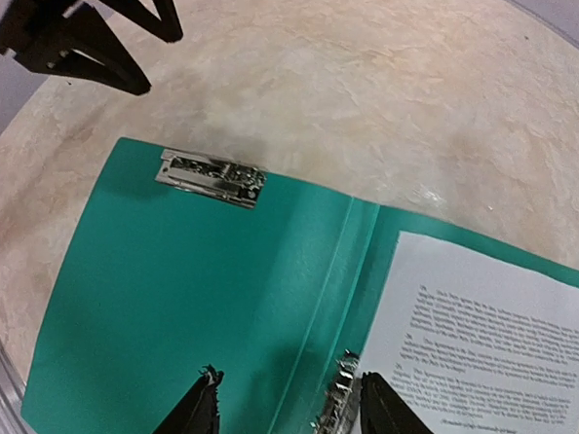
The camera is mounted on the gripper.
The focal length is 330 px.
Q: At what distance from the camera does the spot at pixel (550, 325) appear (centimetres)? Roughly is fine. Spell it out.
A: twenty centimetres
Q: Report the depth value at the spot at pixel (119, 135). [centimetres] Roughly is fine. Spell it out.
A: thirty centimetres
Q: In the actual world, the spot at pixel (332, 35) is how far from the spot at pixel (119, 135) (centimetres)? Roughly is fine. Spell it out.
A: twenty-four centimetres
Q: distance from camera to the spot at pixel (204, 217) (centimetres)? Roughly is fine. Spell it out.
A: twenty-six centimetres
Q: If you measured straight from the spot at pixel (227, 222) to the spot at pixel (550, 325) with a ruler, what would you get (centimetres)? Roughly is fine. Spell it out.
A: twenty-seven centimetres
